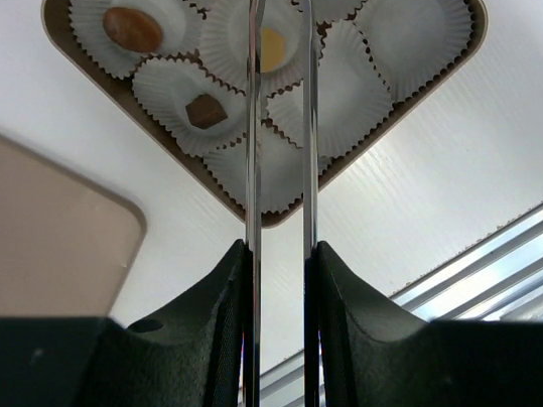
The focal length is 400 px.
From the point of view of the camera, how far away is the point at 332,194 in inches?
11.92

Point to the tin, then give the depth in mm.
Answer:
(50, 6), 219 mm

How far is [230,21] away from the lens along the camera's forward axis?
256mm

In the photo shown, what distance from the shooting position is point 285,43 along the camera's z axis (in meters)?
0.26

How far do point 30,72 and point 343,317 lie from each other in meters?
0.30

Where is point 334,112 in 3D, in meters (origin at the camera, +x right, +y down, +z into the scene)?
(0.045, -0.064, 0.277)

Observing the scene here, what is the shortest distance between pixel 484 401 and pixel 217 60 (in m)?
0.25

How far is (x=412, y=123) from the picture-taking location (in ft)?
0.91

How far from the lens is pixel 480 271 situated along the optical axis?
31.7 centimetres

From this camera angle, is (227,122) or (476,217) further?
(476,217)

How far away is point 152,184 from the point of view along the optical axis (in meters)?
0.31

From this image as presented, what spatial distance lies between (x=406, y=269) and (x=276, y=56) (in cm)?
19.6

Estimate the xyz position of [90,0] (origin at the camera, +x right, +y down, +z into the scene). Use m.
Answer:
(-0.109, -0.122, 0.242)

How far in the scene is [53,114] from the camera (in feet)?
0.98

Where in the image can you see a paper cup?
(227, 23)

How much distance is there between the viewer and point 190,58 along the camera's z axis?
24.9 cm

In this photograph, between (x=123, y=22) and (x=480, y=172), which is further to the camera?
(x=480, y=172)

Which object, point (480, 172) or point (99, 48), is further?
point (480, 172)

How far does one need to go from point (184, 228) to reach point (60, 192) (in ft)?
0.33
